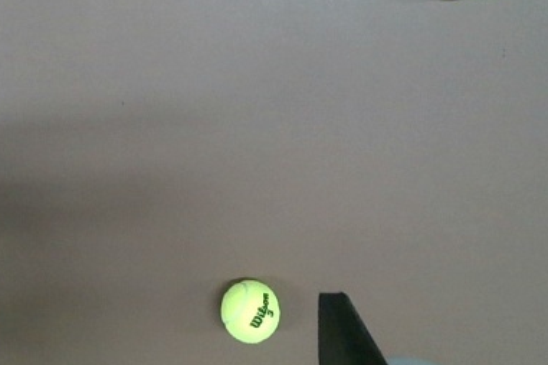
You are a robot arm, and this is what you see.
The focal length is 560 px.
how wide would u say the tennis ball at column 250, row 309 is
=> 67 mm
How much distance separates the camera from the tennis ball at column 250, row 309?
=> 623 mm
